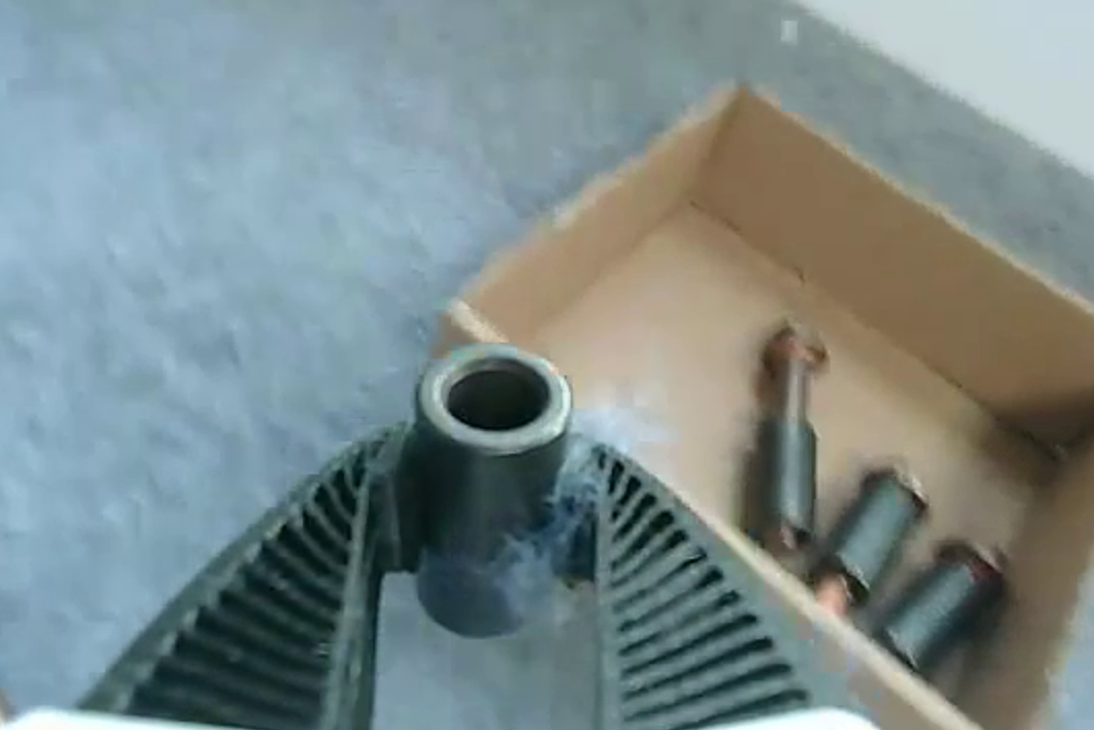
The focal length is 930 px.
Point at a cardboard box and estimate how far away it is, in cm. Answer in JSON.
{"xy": [973, 370], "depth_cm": 30.2}
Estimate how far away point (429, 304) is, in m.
0.285
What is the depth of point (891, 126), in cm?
40.8
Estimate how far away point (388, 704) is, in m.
0.206
